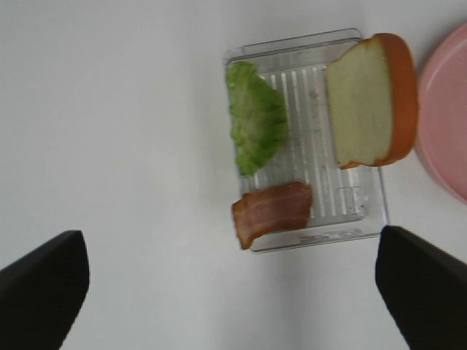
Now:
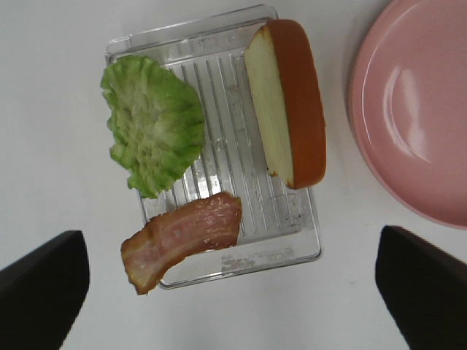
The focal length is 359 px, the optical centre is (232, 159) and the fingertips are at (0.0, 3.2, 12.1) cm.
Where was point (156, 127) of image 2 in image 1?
[249, 123]
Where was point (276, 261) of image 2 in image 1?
[348, 236]
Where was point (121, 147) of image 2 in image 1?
[236, 130]
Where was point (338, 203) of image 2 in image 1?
[396, 197]
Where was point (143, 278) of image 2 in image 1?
[244, 237]
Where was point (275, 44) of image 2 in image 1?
[385, 47]
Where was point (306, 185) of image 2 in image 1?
[393, 160]
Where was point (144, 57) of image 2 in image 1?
[251, 64]
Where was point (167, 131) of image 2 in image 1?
[256, 127]
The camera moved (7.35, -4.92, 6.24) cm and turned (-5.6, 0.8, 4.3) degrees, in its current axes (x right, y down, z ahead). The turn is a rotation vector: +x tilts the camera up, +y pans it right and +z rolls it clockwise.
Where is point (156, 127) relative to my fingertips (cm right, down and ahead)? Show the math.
Match in image 1: (249, 123)
Lens distortion: small
Corrected for the turn = (249, 123) rotated by (5.6, -0.8, -4.3) degrees = (240, 86)
Shift in x = 240 - 156 = 84 px
Pixels from centre = 240 - 232 = 8 px
Depth = (focal length * move right - pixels from centre * move ahead) / shift = (359 * 7.35 - 8 * 6.24) / 84 = (2638.65 - 49.92) / 84 = 2588.73 / 84 = 30.8 cm
Right of the camera = (x - centre x) * depth / focal length = (156 - 232) * 30.8 / 359 = -6.5 cm
Down from the camera = (y - centre y) * depth / focal length = (127 - 159) * 30.8 / 359 = -2.7 cm
From the fingertips = (right, down, depth) - fingertips = (-6.5, -2.7, 30.8) - (0.0, 3.2, 12.1) = (-6.5, -5.9, 18.7) cm
If I closed now, would that point be between the fingertips? no
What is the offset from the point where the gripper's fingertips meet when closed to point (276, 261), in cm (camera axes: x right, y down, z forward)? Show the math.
Match in image 1: (348, 236)
Lens distortion: small
Corrected for the turn = (348, 236) rotated by (5.6, -0.8, -4.3) degrees = (345, 191)
Shift in y = 191 - 261 = -70 px
Pixels from centre = 191 - 159 = 32 px
Depth = (focal length * move down - pixels from centre * move ahead) / shift = (359 * (-4.92) - 32 * 6.24) / (-70) = (-1766.28 - 199.68) / (-70) = -1965.96 / (-70) = 28.1 cm
Right of the camera = (x - centre x) * depth / focal length = (276 - 232) * 28.1 / 359 = 3.4 cm
Down from the camera = (y - centre y) * depth / focal length = (261 - 159) * 28.1 / 359 = 8.0 cm
From the fingertips = (right, down, depth) - fingertips = (3.4, 8.0, 28.1) - (0.0, 3.2, 12.1) = (3.4, 4.8, 16.0) cm
If I closed now, would that point be between the fingertips? no
